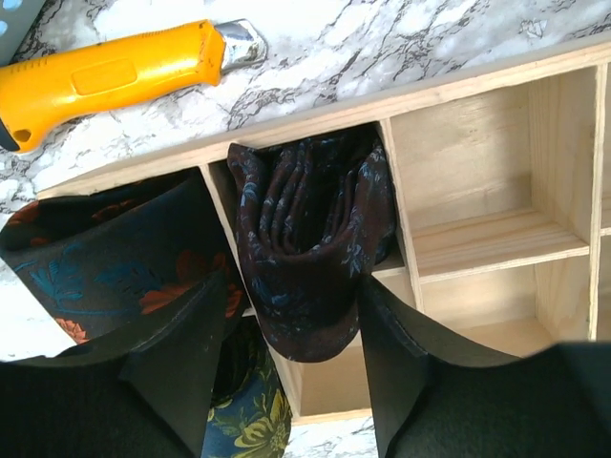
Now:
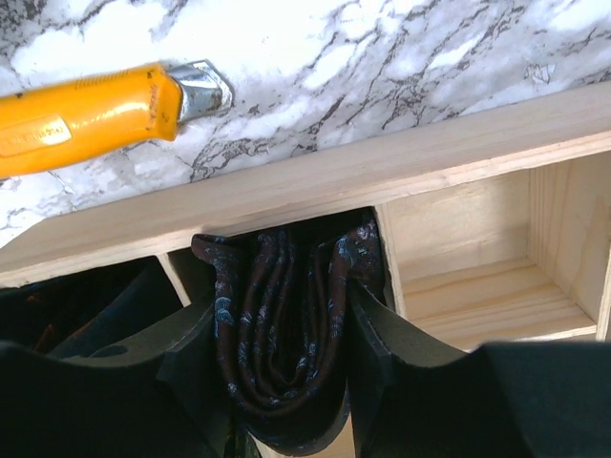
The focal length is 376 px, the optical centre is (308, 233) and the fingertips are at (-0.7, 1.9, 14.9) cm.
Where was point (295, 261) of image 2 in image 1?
[309, 174]
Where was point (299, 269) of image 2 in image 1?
[315, 179]
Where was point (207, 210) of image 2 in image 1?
[241, 132]
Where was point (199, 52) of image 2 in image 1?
[240, 13]
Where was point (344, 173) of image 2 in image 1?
[356, 100]
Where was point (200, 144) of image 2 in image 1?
[238, 93]
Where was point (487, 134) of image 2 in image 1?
[481, 69]
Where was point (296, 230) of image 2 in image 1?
[313, 152]
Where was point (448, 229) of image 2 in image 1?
[455, 177]
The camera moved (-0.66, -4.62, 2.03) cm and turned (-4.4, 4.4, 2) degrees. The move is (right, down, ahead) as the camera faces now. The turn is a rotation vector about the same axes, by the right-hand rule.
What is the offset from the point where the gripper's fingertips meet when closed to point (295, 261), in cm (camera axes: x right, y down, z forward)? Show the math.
Same point in image 1: (309, 174)
Lens distortion: small
Corrected for the turn = (309, 174) rotated by (4.4, -4.4, -2) degrees = (277, 144)
Disparity in y = 144 - 261 = -117 px
Pixels from centre = 144 - 233 = -89 px
Depth = (focal length * move down - pixels from centre * move ahead) / disparity = (376 * (-4.62) - (-89) * 2.03) / (-117) = (-1737.12 - (-180.67)) / (-117) = -1556.45 / (-117) = 13.3 cm
Right of the camera = (x - centre x) * depth / focal length = (295 - 308) * 13.3 / 376 = -0.5 cm
Down from the camera = (y - centre y) * depth / focal length = (261 - 233) * 13.3 / 376 = 1.0 cm
From the fingertips = (right, down, depth) - fingertips = (-0.5, 1.0, 13.3) - (-0.7, 1.9, 14.9) = (0.2, -0.9, -1.6) cm
Between the fingers? no
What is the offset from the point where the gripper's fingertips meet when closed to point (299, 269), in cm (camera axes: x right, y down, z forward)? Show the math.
Same point in image 1: (315, 179)
Lens distortion: small
Corrected for the turn = (315, 179) rotated by (4.4, -4.4, -2) degrees = (284, 149)
Disparity in y = 149 - 269 = -120 px
Pixels from centre = 149 - 233 = -84 px
Depth = (focal length * move down - pixels from centre * move ahead) / disparity = (376 * (-4.62) - (-84) * 2.03) / (-120) = (-1737.12 - (-170.52)) / (-120) = -1566.6 / (-120) = 13.1 cm
Right of the camera = (x - centre x) * depth / focal length = (299 - 308) * 13.1 / 376 = -0.3 cm
Down from the camera = (y - centre y) * depth / focal length = (269 - 233) * 13.1 / 376 = 1.3 cm
From the fingertips = (right, down, depth) - fingertips = (-0.3, 1.3, 13.1) - (-0.7, 1.9, 14.9) = (0.4, -0.6, -1.8) cm
Between the fingers? maybe
